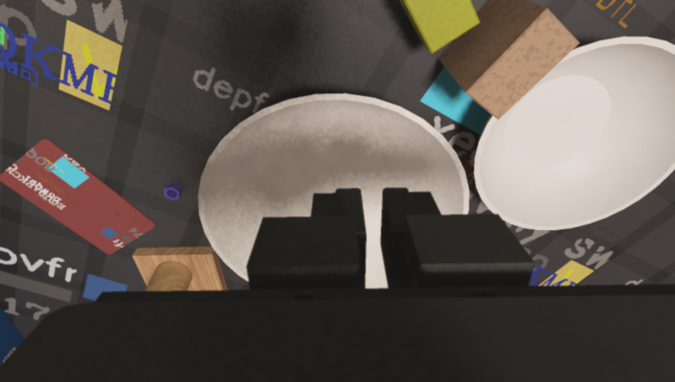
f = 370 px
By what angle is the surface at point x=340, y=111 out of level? ~42 deg
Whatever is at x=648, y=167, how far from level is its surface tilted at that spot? ~63 deg
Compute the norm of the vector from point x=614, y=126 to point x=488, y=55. ~11.9 cm
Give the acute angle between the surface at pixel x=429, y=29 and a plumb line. ~90 deg
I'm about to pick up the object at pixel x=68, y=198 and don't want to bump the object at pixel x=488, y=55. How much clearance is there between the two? ~22.0 cm
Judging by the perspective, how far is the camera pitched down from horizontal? ~54 deg
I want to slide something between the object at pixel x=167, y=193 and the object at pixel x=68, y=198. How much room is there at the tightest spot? ~2.9 cm
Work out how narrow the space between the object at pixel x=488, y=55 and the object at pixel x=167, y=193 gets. ~18.0 cm
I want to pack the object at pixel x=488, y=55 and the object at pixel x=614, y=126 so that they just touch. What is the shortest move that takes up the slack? ~0.6 cm
